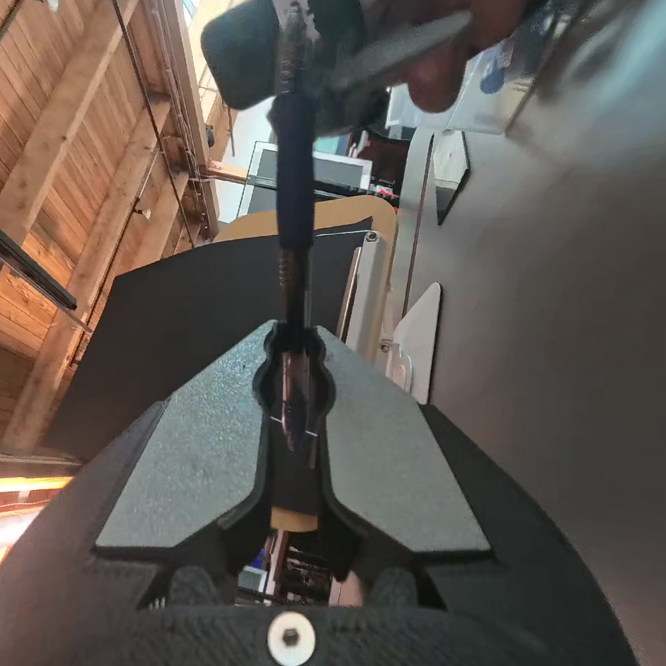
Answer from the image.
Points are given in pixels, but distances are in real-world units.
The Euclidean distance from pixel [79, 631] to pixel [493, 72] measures 41.0 cm.
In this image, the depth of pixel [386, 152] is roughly 291.4 cm.
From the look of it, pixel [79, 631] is 4.6 cm from the camera.
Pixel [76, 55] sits 358.6 cm from the camera.
